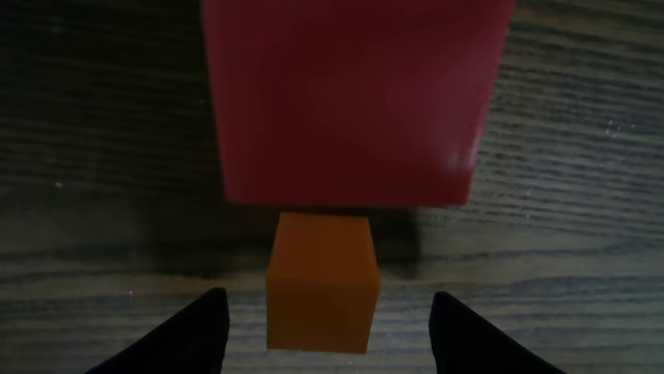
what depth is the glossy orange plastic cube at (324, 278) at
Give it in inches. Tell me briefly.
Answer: About 2.9 inches.
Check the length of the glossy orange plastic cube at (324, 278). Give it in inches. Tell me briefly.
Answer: My estimate is 1.3 inches.
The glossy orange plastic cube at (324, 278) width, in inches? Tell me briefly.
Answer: About 0.9 inches across.
